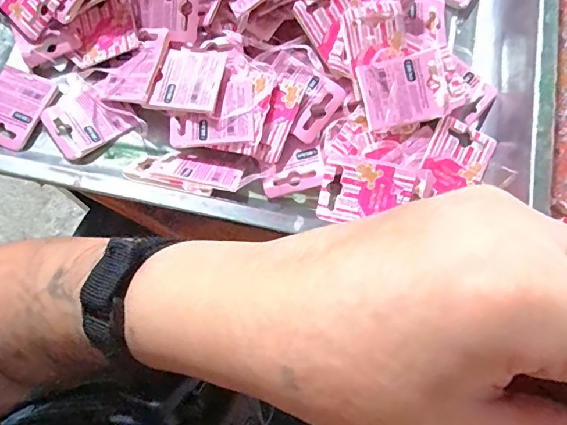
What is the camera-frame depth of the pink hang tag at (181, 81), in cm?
30.8
